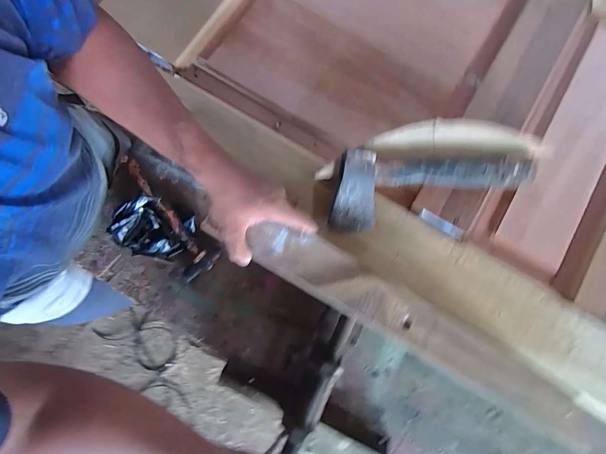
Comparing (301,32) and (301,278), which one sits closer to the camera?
(301,278)

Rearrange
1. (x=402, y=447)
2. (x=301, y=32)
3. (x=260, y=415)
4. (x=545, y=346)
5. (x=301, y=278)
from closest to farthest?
(x=301, y=278) → (x=545, y=346) → (x=402, y=447) → (x=301, y=32) → (x=260, y=415)

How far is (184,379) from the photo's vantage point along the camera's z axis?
1.363 metres

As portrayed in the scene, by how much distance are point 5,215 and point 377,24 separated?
25.21 inches

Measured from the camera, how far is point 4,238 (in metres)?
0.276

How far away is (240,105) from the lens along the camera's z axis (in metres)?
0.591

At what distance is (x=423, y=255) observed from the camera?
1.689ft

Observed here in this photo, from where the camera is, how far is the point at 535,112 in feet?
2.027

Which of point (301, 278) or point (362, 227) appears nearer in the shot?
point (301, 278)

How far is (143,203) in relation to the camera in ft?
1.766

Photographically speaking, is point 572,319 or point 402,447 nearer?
point 572,319

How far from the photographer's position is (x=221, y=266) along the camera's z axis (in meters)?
0.598

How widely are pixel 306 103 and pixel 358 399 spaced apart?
516 mm

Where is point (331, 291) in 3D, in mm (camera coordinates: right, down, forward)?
(39, 86, 442)

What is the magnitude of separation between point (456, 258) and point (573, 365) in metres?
0.223

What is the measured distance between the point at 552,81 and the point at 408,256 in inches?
17.79

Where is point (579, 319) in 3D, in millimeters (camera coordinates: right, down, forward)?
(415, 139, 498)

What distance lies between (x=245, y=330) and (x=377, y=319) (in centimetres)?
25.0

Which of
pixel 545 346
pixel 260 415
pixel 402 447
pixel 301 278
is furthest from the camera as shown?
pixel 260 415

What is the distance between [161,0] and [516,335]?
34.30 inches

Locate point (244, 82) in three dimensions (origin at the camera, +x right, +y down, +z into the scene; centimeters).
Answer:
(-10.4, -26.1, 59.7)

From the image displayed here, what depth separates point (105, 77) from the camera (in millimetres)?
366

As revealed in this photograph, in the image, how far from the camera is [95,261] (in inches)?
24.05
